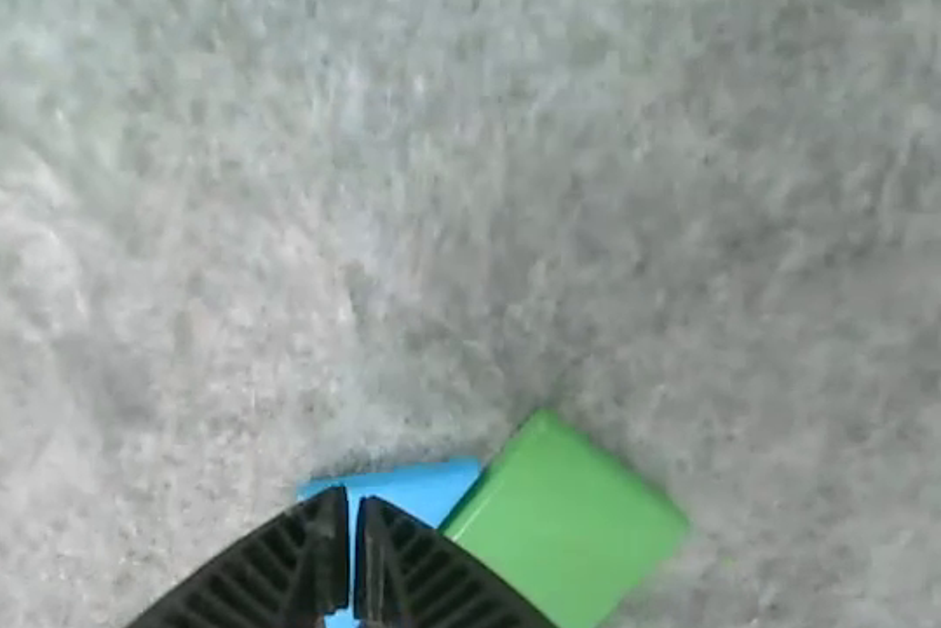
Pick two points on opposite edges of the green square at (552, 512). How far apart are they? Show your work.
Real size ≈ 3.6 cm
Edge pixels: (492, 462), (638, 584)
Size in pixels = √((638 - 492)² + (584 - 462)²) = 190 px
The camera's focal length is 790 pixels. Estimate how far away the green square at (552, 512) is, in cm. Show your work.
Depth = focal length × real size / size in pixels = 790 × 3.6 / 190 = 15.0 cm
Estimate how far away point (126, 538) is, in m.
0.157
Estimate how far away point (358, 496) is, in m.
0.148
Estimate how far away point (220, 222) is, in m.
0.141
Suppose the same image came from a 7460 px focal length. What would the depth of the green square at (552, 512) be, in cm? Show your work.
Depth = focal length × real size / size in pixels = 7460 × 3.6 / 190 = 141.3 cm
